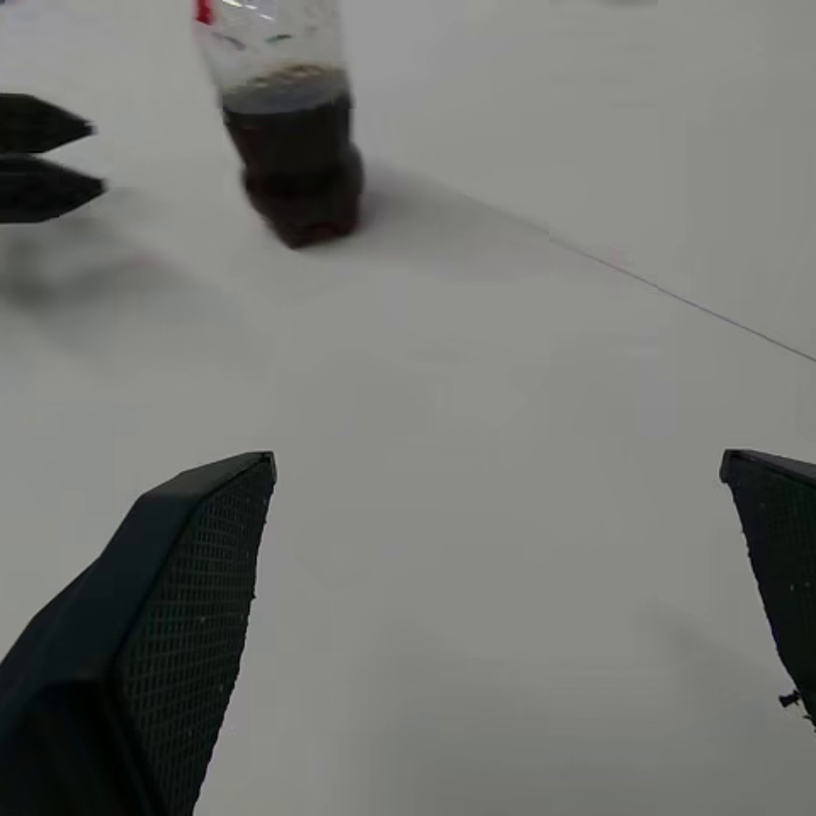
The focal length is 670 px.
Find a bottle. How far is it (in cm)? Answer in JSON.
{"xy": [272, 51], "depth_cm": 29.1}
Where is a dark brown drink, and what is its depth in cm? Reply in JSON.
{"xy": [291, 118], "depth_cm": 29.5}
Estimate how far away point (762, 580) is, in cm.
9.1
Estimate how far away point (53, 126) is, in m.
0.337
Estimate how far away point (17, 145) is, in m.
0.333
